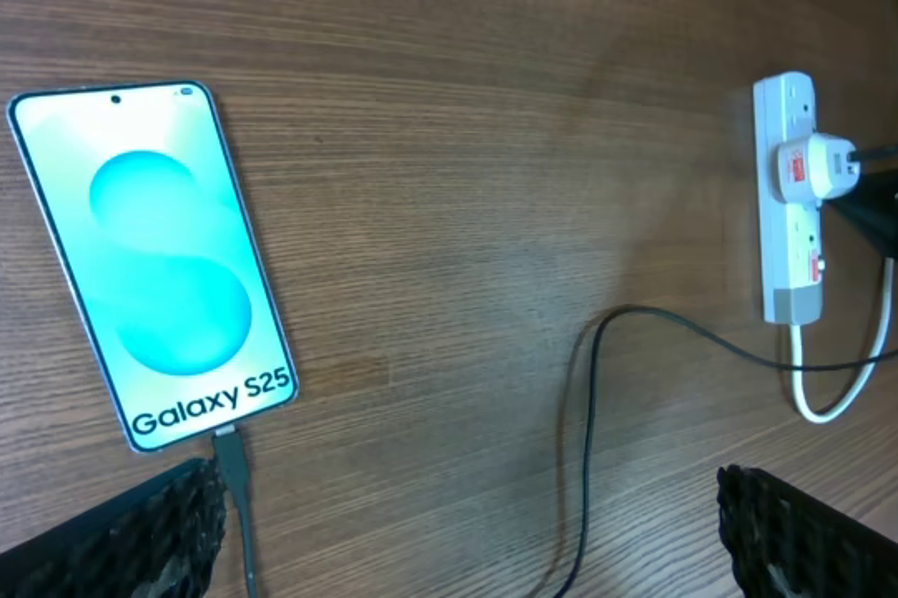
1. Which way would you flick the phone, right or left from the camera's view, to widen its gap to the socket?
left
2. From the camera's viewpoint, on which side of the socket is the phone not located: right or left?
right
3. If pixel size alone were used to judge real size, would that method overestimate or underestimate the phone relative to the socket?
overestimate
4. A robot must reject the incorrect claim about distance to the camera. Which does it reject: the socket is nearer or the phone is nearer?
the socket is nearer
